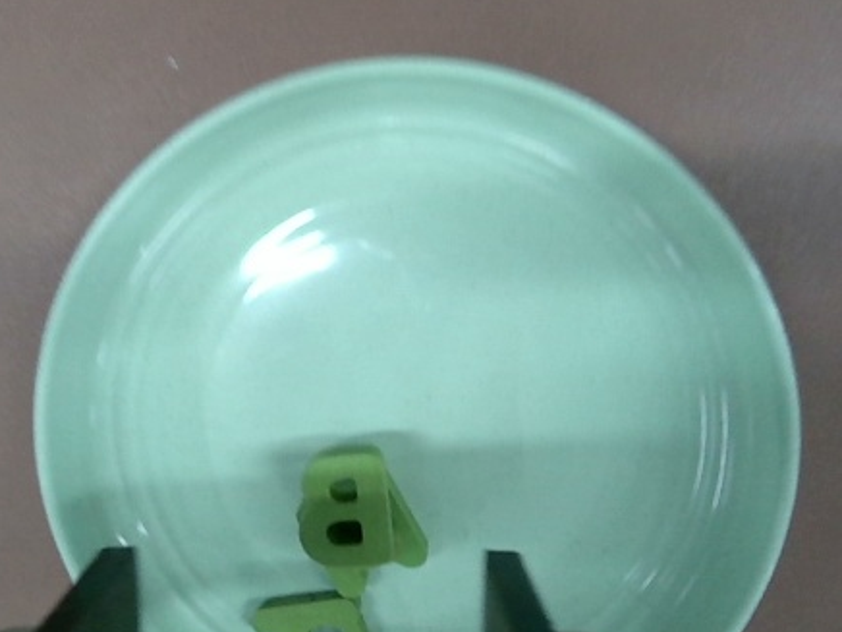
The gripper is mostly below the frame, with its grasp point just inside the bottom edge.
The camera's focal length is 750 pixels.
How far is the green plate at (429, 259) from the end effector fingertips?
~9.6 cm
